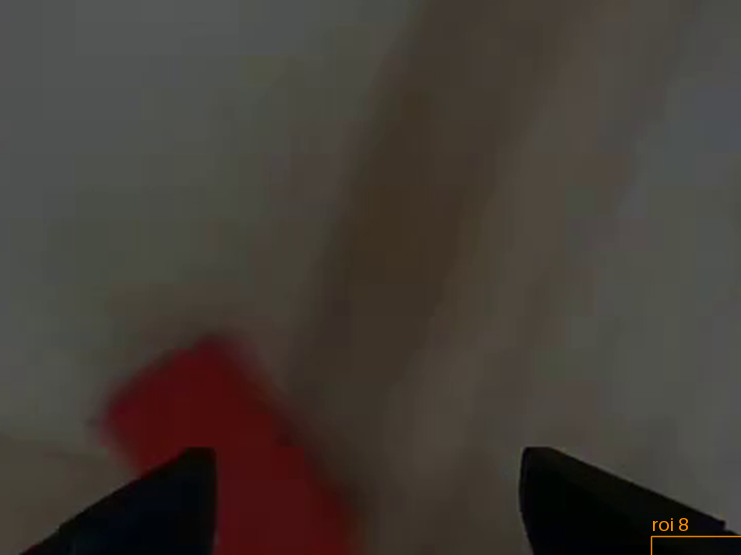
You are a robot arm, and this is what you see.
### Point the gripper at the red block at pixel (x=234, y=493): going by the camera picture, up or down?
Shift down.

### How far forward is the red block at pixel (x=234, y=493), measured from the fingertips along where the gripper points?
Around 2.9cm forward.

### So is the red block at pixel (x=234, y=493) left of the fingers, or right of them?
Pretty sure it's left.

